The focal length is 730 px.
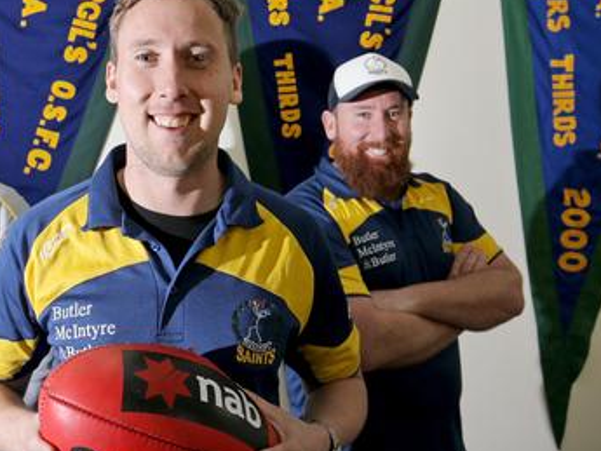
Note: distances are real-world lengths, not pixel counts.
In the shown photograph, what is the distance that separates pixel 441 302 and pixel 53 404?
881 millimetres

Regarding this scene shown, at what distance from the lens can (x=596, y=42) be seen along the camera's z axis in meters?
2.29

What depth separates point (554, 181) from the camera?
2303mm

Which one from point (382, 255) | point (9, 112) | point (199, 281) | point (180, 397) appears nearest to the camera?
point (180, 397)

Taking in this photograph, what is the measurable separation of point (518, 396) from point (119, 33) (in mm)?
1844

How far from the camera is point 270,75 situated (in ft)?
7.09

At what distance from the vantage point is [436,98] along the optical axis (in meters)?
2.27

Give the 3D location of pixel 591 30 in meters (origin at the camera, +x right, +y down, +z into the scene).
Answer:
(0.84, -0.57, 2.28)

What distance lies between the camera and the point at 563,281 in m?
2.32

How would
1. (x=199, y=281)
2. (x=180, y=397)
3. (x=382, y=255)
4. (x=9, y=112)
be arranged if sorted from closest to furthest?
1. (x=180, y=397)
2. (x=199, y=281)
3. (x=382, y=255)
4. (x=9, y=112)

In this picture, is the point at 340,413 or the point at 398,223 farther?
the point at 398,223

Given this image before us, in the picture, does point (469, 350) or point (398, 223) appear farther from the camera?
point (469, 350)

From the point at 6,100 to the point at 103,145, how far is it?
1.05 ft

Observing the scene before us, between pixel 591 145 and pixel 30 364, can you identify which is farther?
pixel 591 145

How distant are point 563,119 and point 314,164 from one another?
0.75 metres

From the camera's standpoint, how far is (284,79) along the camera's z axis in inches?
85.2

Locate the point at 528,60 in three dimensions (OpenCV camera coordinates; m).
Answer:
(0.67, -0.49, 2.29)

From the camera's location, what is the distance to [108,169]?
98cm

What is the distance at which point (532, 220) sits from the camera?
7.57ft

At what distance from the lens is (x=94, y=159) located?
2142 millimetres

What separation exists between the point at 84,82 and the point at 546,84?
4.48ft

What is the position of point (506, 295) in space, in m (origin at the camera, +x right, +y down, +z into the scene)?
(0.42, 0.14, 1.59)

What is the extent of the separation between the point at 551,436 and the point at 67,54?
6.10 feet
